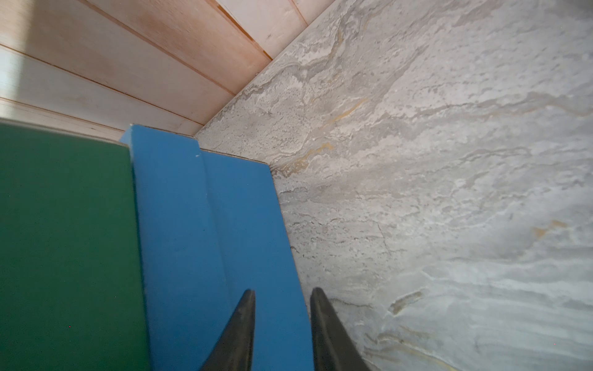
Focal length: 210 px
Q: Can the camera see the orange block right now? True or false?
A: False
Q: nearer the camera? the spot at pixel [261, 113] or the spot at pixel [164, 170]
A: The spot at pixel [164, 170]
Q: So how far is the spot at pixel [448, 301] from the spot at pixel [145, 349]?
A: ~15.7 cm
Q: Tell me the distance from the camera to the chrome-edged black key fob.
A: No chrome-edged black key fob in view
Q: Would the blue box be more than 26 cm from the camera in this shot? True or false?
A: False
